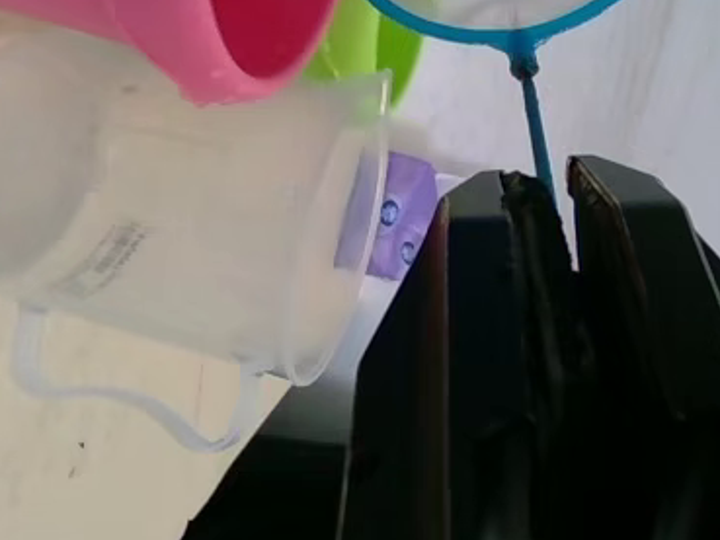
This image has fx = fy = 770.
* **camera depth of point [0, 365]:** 9.6 inches.
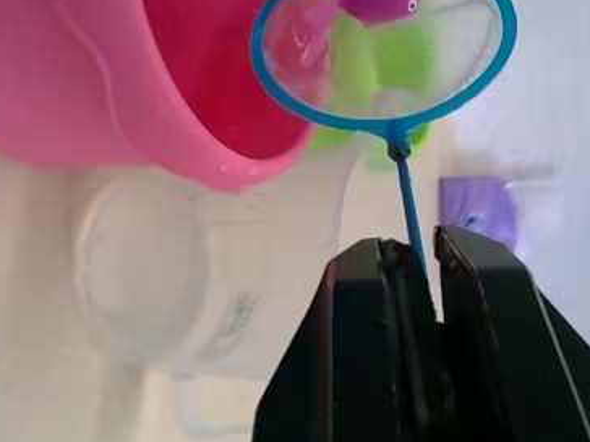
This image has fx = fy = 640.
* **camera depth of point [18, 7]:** 6.1 inches.
